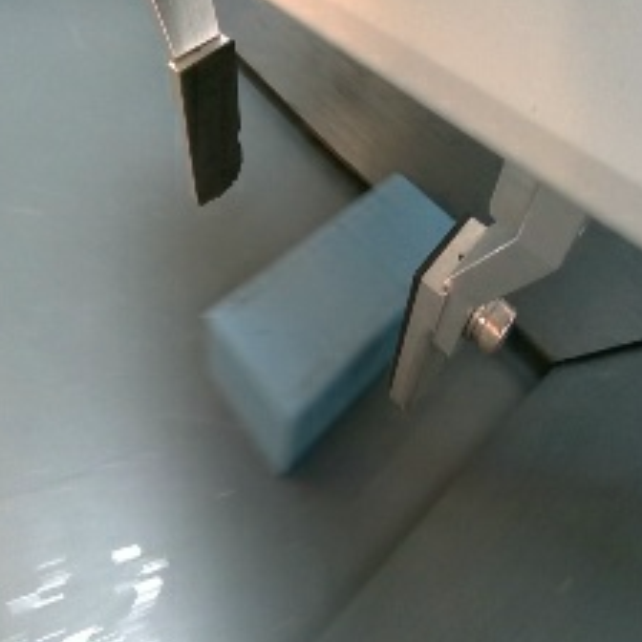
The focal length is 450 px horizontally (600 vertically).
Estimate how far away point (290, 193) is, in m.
0.216
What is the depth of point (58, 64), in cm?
24.9
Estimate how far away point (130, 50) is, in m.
0.264
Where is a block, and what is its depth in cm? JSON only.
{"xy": [299, 342], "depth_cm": 14.1}
